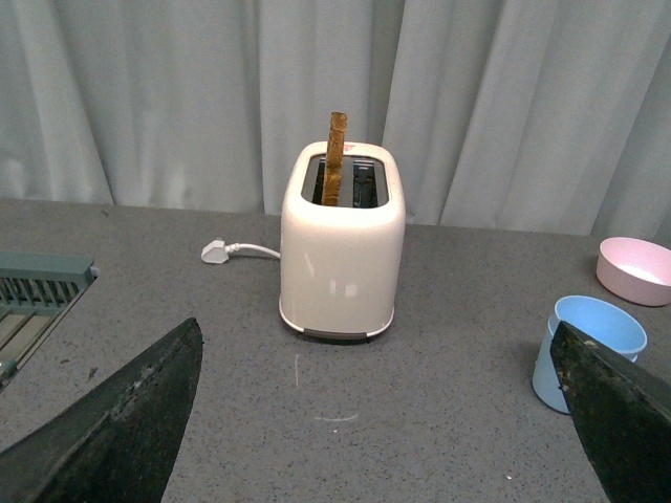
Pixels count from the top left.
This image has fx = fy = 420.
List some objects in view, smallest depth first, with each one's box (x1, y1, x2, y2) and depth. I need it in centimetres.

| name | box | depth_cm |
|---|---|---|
| white toaster | [279, 141, 406, 340] | 42.1 |
| light blue cup | [533, 296, 647, 413] | 42.3 |
| green dish rack | [0, 252, 95, 391] | 59.6 |
| pink bowl | [597, 237, 671, 306] | 63.4 |

